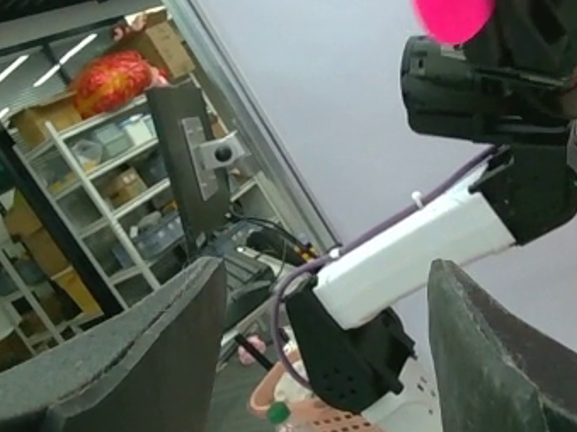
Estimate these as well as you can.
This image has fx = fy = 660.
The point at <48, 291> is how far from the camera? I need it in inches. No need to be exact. 174
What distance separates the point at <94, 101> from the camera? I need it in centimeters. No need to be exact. 427
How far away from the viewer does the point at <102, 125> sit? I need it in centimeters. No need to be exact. 431
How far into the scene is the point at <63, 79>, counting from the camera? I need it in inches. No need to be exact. 178
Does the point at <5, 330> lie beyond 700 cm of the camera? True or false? False
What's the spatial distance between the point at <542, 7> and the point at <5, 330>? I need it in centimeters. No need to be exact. 454
